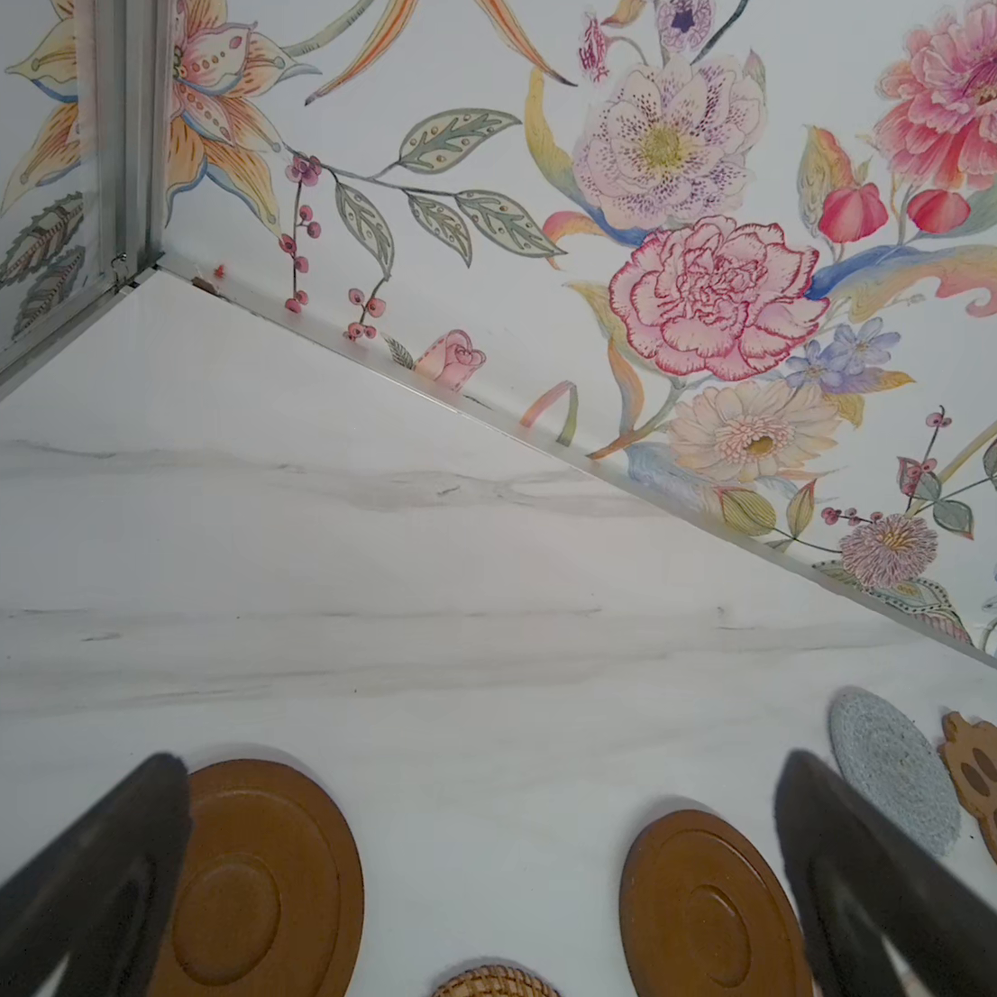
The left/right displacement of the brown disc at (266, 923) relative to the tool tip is 8.7 centimeters to the left.
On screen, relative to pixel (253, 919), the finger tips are higher.
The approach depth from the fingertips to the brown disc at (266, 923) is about 8.0 centimeters.
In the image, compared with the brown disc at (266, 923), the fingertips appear higher.
